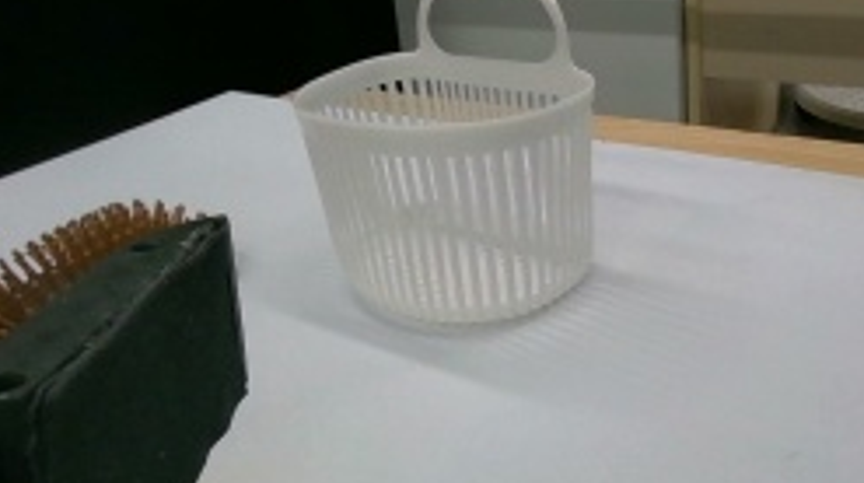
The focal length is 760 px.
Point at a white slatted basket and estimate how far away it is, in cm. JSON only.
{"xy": [449, 190], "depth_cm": 29.6}
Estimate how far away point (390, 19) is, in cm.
158.3
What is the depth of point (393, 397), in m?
0.29
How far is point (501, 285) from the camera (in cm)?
32.1
